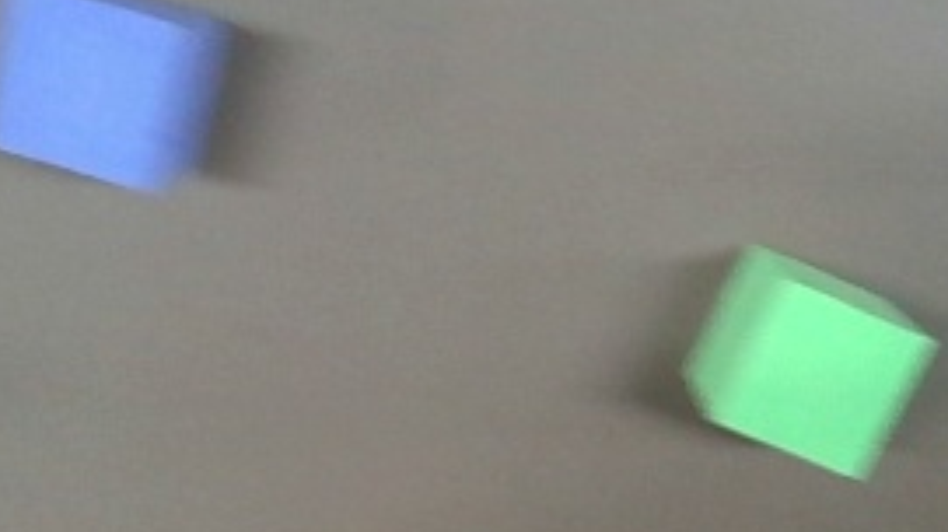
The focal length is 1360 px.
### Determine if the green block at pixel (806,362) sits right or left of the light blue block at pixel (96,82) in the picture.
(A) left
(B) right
(B)

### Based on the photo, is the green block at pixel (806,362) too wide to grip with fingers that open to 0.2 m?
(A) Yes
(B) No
(B)

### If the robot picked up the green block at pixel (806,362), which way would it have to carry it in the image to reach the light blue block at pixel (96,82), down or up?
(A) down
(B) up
(B)

